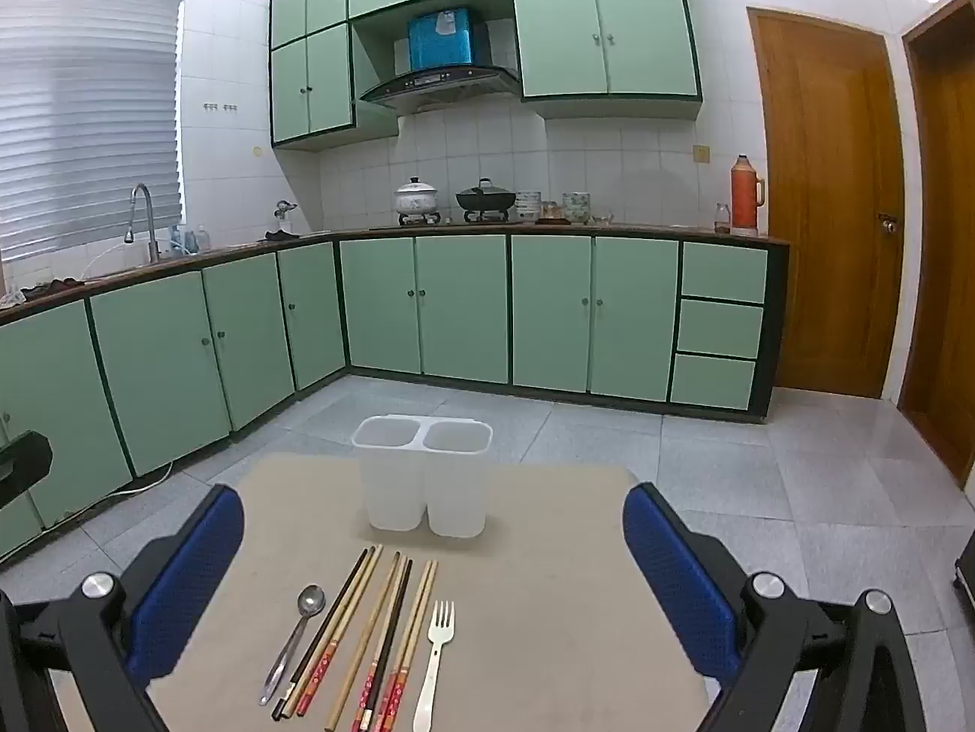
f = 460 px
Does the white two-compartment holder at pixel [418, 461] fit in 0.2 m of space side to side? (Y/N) Y.
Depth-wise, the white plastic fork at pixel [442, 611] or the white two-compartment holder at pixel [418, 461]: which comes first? The white plastic fork.
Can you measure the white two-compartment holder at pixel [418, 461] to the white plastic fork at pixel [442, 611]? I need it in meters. About 0.161 m.
